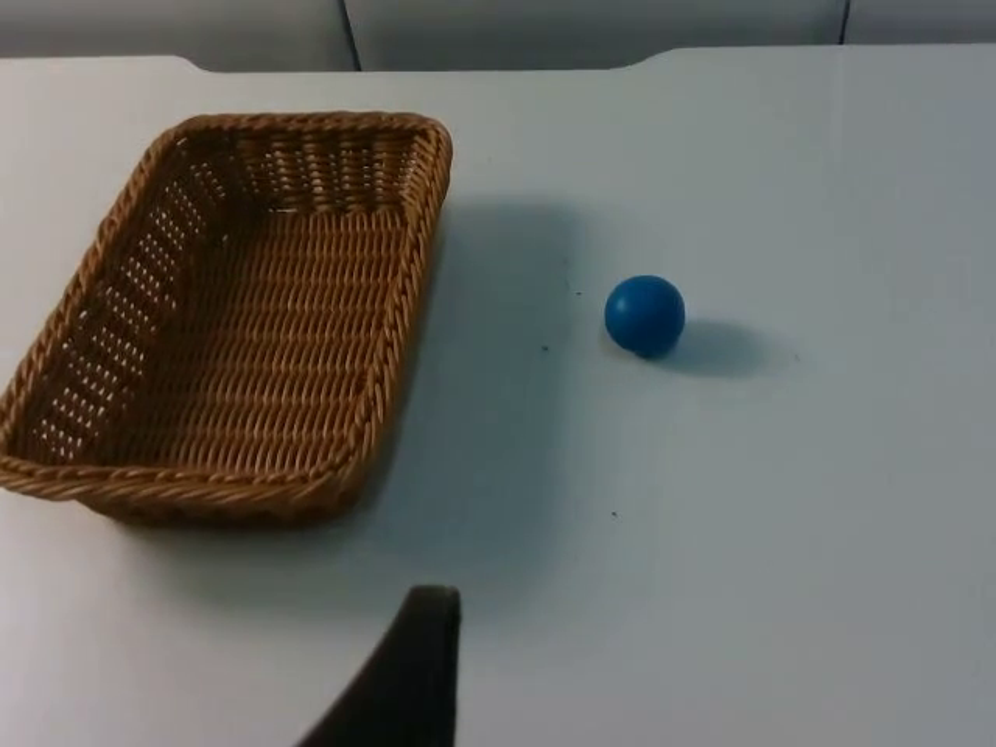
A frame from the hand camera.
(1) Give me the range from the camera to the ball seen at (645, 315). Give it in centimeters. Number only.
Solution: 49.6
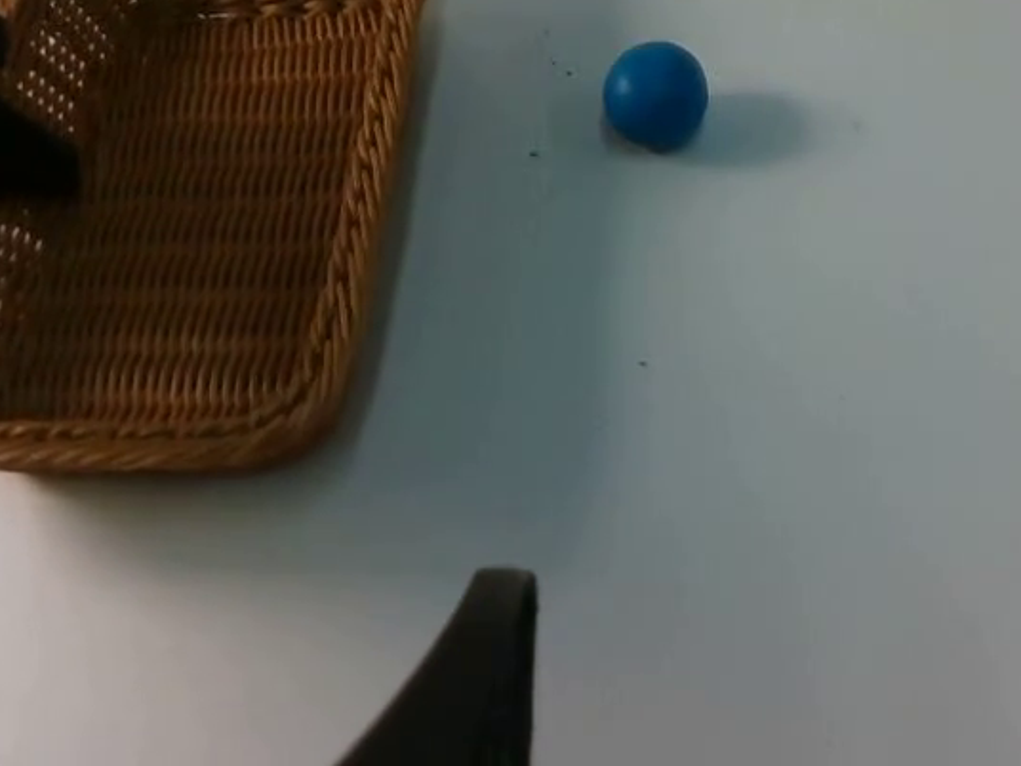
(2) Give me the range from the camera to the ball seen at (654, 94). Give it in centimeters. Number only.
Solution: 46.8
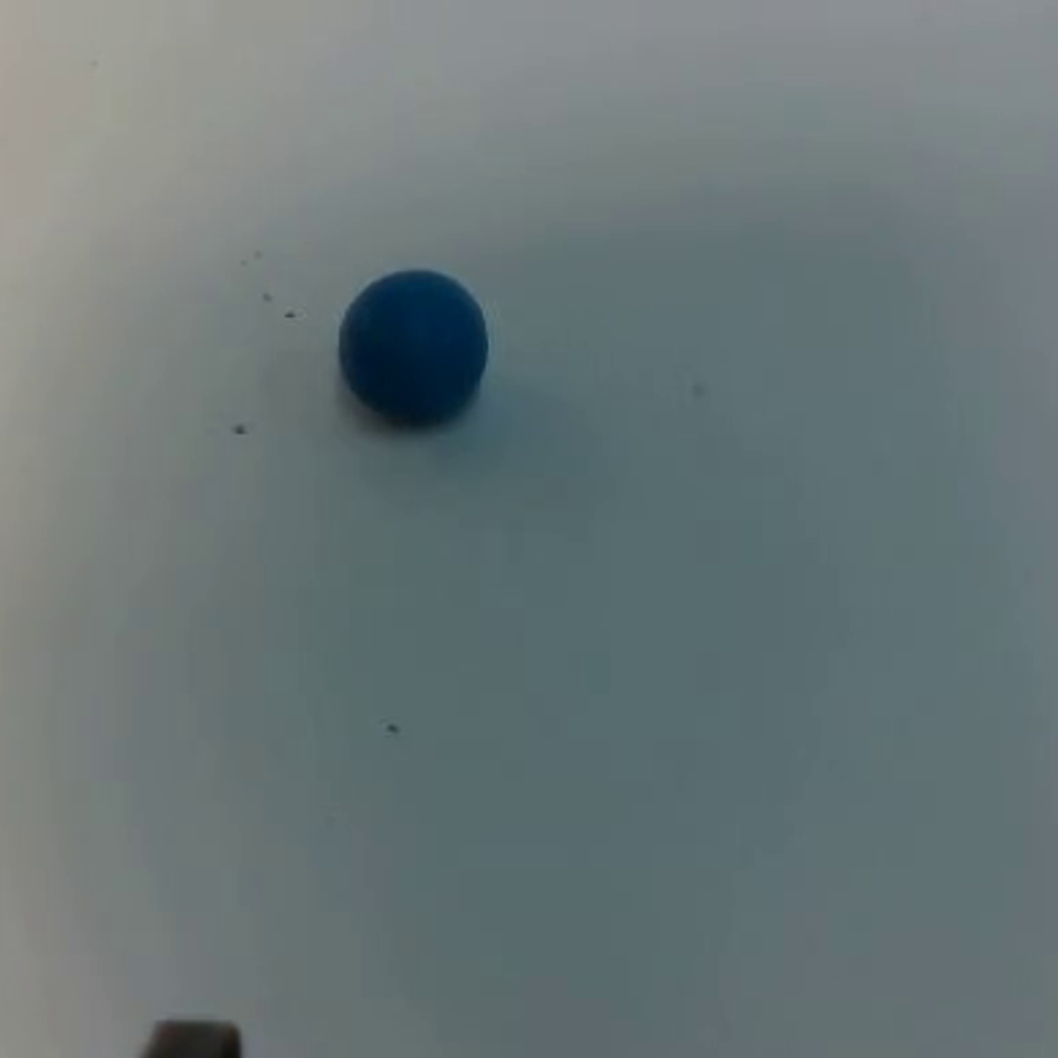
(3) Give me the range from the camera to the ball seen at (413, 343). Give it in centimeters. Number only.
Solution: 46.1
